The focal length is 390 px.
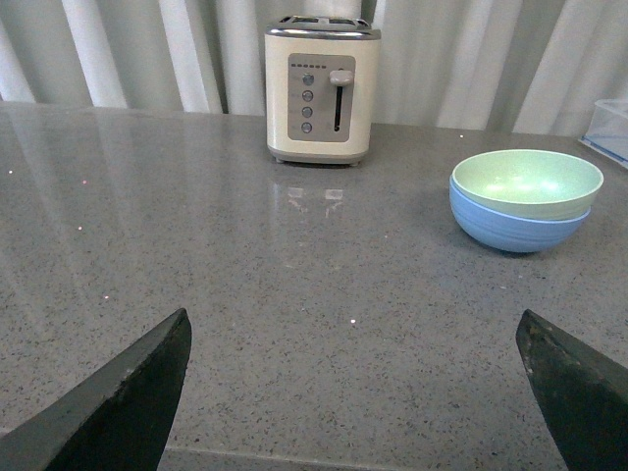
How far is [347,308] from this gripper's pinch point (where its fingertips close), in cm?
22.2

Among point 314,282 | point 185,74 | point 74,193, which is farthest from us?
point 185,74

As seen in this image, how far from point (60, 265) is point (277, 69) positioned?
337 mm

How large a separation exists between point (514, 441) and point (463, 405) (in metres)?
0.032

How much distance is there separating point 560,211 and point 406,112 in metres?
0.484

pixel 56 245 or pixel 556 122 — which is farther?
pixel 556 122

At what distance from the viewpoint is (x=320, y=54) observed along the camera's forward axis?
48.2 centimetres

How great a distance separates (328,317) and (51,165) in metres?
0.484

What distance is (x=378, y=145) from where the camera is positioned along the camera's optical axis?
0.678 metres

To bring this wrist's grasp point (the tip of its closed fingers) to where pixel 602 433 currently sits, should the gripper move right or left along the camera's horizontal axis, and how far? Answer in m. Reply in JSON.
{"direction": "right", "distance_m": 0.046}

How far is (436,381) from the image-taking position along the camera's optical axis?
26.0cm

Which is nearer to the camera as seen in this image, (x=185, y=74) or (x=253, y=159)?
(x=253, y=159)

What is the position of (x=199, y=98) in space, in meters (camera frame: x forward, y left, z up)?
(0.772, 0.226, 0.282)

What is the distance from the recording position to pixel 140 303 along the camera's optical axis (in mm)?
317

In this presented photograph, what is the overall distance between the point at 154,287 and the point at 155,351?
0.276 meters

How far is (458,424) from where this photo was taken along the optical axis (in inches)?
9.15

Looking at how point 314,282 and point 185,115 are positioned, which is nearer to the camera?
point 314,282

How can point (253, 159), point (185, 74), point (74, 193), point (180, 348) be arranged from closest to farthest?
point (180, 348)
point (74, 193)
point (253, 159)
point (185, 74)

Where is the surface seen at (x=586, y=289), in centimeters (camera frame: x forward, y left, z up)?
(35.2, -24.7, -4.4)

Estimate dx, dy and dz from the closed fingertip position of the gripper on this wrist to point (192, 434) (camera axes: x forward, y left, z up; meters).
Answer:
(0.120, 0.078, -0.089)

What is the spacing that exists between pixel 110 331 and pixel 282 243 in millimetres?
176

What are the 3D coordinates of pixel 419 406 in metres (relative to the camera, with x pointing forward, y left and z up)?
(0.243, -0.066, -0.103)

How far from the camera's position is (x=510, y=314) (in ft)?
1.049

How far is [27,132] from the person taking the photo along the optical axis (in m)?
0.666

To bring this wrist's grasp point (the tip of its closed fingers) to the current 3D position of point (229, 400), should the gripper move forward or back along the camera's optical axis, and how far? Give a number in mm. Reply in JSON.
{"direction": "forward", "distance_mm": 140}

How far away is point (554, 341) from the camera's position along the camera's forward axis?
0.086 metres

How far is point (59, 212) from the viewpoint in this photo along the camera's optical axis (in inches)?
17.32
